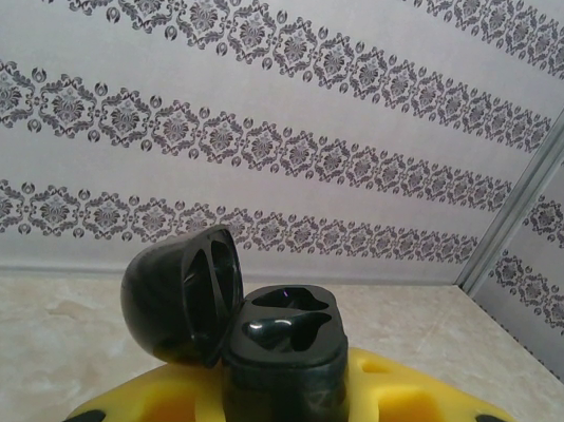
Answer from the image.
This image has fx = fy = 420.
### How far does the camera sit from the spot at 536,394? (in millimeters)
627 mm.

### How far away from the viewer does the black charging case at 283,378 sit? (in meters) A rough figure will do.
0.06 m.

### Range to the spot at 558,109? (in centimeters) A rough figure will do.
76 cm.

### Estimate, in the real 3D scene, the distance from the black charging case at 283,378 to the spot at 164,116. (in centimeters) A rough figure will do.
48 cm.

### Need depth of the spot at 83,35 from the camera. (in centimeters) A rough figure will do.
43 cm.

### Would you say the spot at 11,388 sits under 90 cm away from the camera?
Yes.

